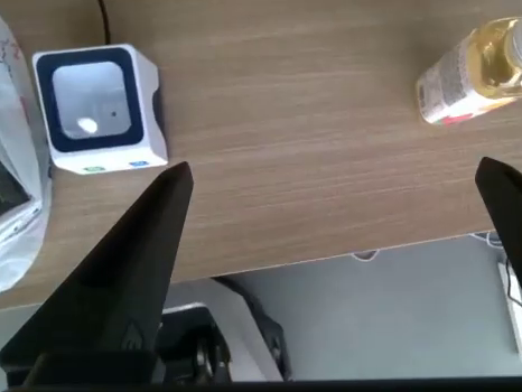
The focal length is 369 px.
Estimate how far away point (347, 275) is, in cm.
116.8
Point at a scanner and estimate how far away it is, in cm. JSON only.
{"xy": [93, 103], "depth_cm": 33.7}
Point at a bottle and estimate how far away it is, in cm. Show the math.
Position in the image: (496, 64)
Edge pixels: (481, 26), (512, 101)
Apparent span = √((512 − 481)² + (101 − 26)²) = 81 px
True span ≈ 6.5 cm
Depth = focal length × true span ÷ apparent span = 369 × 6.5 ÷ 81 = 29.6 cm
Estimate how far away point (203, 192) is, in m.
0.40
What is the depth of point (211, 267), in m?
0.40
